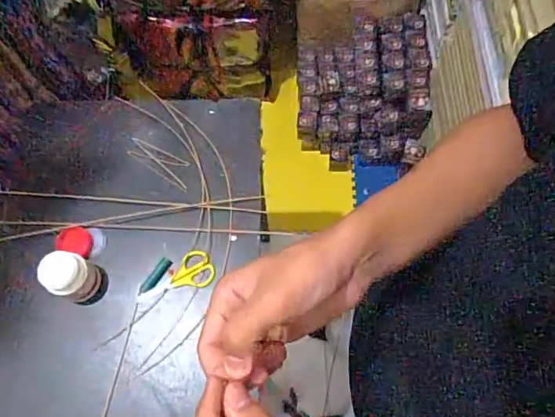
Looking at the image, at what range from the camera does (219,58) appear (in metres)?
1.44

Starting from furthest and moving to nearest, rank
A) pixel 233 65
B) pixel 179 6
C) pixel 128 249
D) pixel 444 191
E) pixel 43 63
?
1. pixel 233 65
2. pixel 179 6
3. pixel 43 63
4. pixel 128 249
5. pixel 444 191

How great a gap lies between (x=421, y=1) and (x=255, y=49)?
50.6 centimetres

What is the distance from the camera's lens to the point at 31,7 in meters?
1.04

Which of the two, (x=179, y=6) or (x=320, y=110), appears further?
(x=320, y=110)

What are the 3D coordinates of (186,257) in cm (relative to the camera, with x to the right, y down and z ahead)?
(-13.4, 7.2, 70.9)

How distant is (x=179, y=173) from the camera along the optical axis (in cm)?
77.2

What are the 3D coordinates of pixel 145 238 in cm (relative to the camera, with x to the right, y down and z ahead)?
(-20.0, 4.6, 72.8)

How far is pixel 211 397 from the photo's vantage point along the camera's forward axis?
0.28 meters

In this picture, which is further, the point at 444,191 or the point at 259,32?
the point at 259,32

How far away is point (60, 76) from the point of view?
115.9 centimetres

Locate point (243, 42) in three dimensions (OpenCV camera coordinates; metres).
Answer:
(-0.099, -0.481, 1.392)

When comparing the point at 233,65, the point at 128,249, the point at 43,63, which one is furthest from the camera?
the point at 233,65

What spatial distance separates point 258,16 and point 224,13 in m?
0.10

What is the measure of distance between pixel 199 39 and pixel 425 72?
2.138ft

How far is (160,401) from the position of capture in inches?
25.48

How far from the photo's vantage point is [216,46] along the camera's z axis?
1.39 m

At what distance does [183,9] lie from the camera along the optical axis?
1.32m

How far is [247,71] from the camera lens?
149.3 centimetres

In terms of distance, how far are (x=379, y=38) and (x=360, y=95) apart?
0.592ft

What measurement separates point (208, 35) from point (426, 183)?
3.631 ft

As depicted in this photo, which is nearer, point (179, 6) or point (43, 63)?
point (43, 63)

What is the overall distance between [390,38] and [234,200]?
93.7 cm
